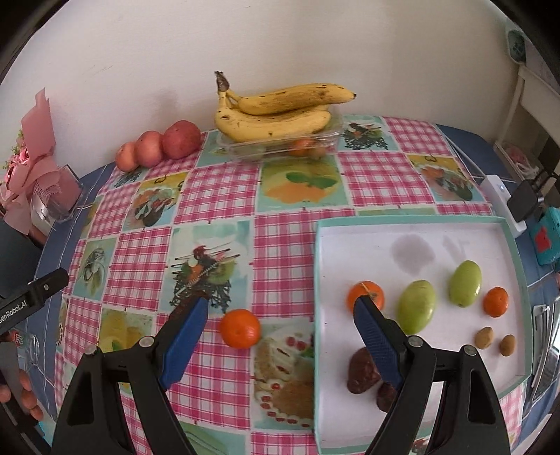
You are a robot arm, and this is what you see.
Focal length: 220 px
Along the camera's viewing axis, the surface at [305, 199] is 26.2 cm out.
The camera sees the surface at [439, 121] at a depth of 33.3 cm.
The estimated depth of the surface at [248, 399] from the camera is 16.5 cm.
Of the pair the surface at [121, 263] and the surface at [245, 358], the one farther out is the surface at [121, 263].
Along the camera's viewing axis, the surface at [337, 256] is 22.1 cm out.
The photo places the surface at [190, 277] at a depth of 23.9 cm.
